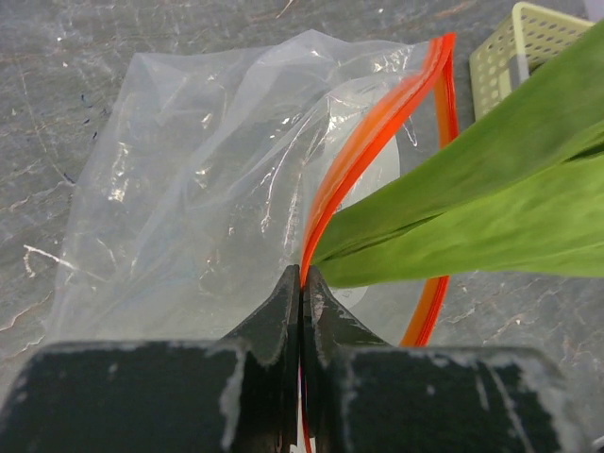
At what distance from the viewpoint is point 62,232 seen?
0.950 ft

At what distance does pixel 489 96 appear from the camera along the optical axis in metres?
0.419

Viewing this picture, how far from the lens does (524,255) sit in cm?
12.4

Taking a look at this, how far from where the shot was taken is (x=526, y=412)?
1.16 inches

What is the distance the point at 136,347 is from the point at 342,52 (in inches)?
16.02

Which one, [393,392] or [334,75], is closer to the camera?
[393,392]

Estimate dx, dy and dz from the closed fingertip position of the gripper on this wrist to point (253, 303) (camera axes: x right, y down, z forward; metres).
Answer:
(-0.043, 0.046, 0.161)

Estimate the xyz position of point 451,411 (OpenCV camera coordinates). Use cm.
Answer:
(1.2, 1.5, 3.0)

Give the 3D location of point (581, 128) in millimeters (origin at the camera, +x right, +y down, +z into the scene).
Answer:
(73, -26, 97)

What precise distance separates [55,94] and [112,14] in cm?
9.3

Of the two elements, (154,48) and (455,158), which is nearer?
(455,158)

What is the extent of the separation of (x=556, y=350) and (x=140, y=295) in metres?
0.450

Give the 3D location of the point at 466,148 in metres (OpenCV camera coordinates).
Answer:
(0.054, -0.026, 0.125)

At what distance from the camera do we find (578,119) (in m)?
0.098

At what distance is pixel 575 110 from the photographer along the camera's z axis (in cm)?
9.9

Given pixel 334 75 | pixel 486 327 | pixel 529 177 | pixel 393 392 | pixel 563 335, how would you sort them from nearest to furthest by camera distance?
pixel 393 392 < pixel 529 177 < pixel 334 75 < pixel 486 327 < pixel 563 335

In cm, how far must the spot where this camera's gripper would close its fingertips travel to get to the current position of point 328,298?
4.2

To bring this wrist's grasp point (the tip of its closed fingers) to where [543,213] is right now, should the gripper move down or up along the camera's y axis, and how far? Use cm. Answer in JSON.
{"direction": "up", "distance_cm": 2.3}

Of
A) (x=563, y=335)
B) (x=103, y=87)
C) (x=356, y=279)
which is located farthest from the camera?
(x=563, y=335)

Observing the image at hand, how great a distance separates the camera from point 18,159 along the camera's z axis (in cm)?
28.9

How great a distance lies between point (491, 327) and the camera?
0.399 metres

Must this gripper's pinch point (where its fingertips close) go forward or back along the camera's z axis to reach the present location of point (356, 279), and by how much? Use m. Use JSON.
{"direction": "forward", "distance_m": 0.020}

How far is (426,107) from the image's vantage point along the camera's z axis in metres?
0.425

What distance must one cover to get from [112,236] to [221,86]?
0.555ft

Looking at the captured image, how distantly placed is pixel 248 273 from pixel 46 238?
160 mm

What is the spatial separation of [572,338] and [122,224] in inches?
19.80

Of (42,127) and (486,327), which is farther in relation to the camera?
(486,327)
